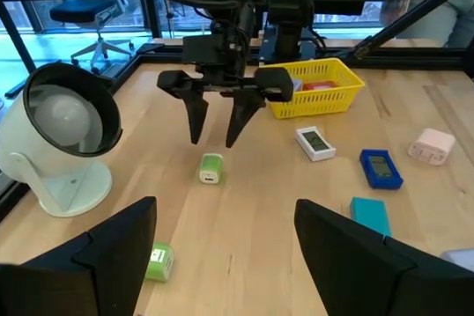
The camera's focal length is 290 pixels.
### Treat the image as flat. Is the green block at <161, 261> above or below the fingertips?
below

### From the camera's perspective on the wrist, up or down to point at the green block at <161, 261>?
down

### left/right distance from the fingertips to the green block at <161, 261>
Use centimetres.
left: 4.8

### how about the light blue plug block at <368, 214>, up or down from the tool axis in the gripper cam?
down

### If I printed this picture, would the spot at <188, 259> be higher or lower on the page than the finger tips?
lower

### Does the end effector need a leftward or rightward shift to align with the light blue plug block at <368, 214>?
right

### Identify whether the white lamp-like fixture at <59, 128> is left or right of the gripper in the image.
left

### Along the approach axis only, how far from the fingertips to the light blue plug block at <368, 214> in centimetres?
18.9

